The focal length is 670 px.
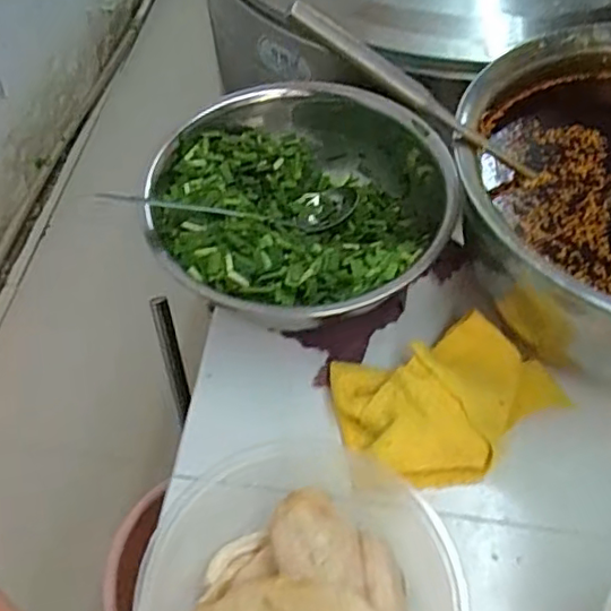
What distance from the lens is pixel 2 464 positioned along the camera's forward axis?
1371 mm

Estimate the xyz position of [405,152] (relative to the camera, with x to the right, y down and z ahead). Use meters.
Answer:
(0.093, -0.143, 0.626)

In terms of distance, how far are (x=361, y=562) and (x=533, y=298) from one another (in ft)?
0.75

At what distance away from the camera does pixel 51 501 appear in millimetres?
1360

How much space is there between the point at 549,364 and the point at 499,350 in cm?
5.8

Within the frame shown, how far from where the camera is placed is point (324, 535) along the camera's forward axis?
0.39m

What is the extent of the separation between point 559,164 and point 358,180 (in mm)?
198

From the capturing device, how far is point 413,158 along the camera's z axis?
619 mm

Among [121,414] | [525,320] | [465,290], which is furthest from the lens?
[121,414]

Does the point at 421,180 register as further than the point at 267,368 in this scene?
Yes

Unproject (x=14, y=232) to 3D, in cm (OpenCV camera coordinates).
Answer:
(-71.1, -17.8, 161.4)

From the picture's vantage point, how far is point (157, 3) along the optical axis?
2.43 metres

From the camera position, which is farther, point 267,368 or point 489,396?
point 267,368

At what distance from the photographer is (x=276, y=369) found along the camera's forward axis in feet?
1.83

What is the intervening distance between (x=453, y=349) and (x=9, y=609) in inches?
13.71

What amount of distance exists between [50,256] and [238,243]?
133.6 cm

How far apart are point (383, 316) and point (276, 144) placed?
211mm

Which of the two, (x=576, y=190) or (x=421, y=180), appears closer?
(x=576, y=190)

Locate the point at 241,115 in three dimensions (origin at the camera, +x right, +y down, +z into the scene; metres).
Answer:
(-0.061, -0.182, 0.636)

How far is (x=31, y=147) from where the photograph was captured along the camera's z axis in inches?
63.19

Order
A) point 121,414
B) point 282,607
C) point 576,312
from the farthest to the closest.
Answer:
1. point 121,414
2. point 576,312
3. point 282,607

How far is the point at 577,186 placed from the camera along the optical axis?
1.662 feet

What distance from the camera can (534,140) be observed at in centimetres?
53.4
